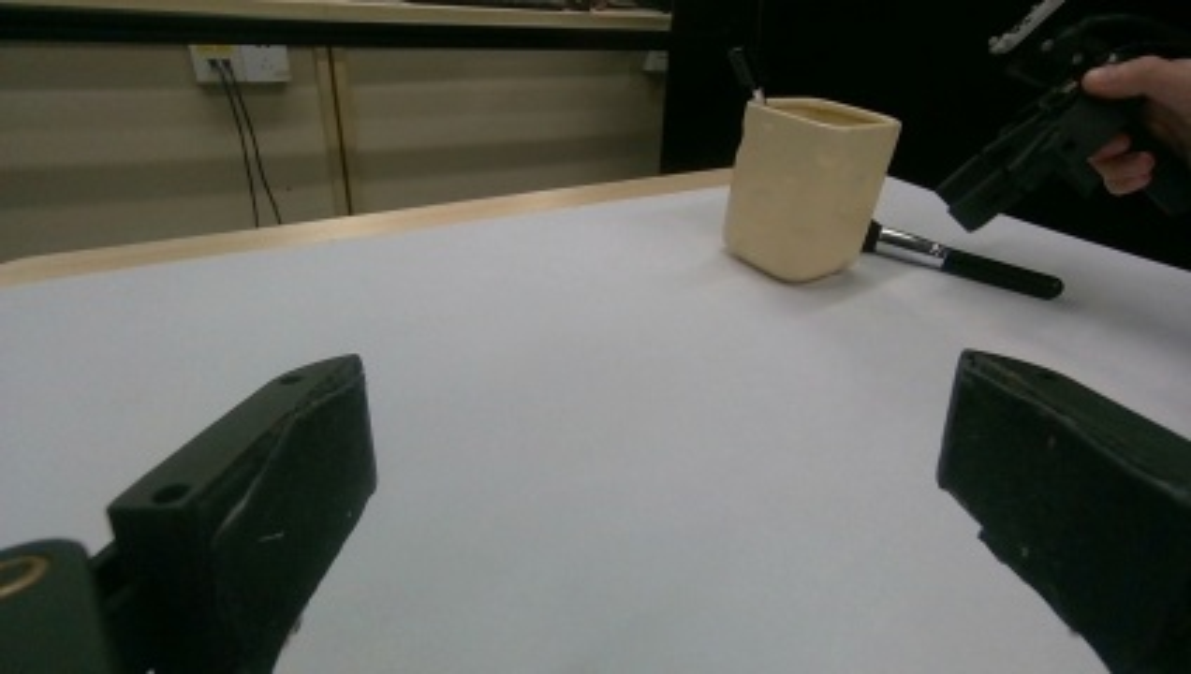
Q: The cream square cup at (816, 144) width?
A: 9.3 cm
